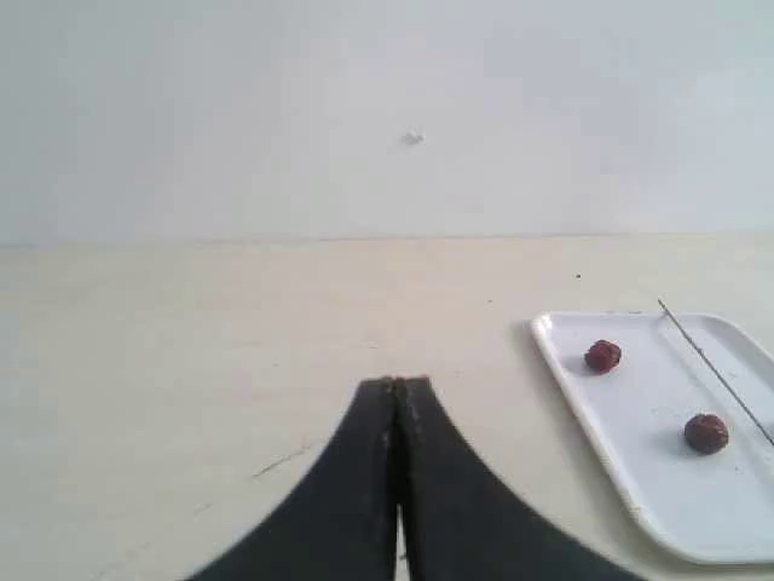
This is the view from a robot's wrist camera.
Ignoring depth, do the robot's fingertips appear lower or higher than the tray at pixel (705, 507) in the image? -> Higher.
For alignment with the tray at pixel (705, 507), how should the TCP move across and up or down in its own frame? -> Right 19.5cm; down 19.8cm.
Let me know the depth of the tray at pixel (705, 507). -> 36.9cm.
